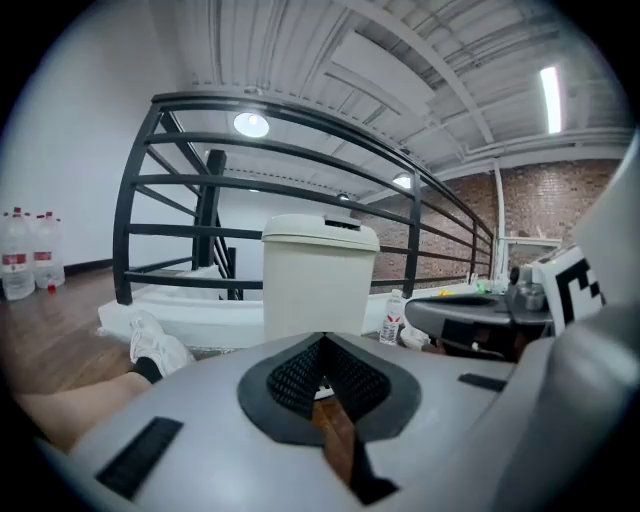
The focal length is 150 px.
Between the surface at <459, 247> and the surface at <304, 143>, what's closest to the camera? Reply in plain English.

Closer: the surface at <459, 247>

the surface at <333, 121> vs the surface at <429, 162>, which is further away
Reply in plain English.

The more distant is the surface at <429, 162>.

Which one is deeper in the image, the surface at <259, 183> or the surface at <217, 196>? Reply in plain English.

The surface at <217, 196> is farther.

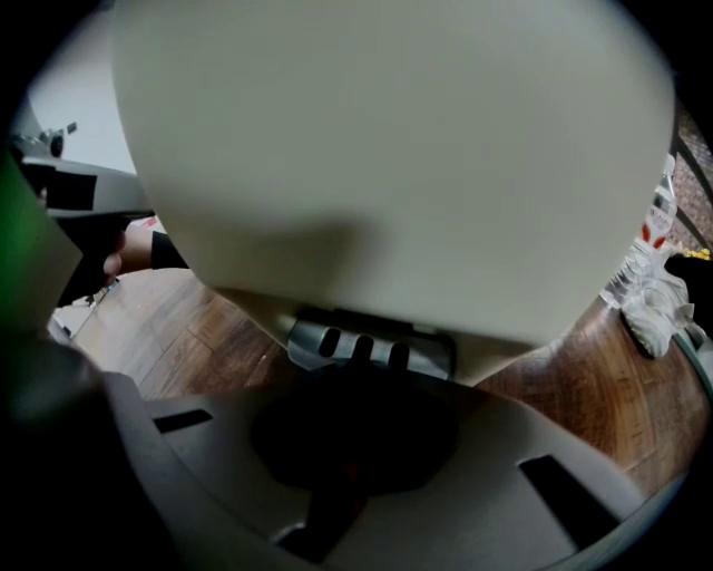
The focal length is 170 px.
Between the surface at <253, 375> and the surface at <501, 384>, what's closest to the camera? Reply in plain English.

Closer: the surface at <501, 384>

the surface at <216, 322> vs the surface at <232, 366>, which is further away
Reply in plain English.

The more distant is the surface at <216, 322>.

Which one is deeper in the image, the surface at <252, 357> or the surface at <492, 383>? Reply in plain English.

The surface at <252, 357> is farther.

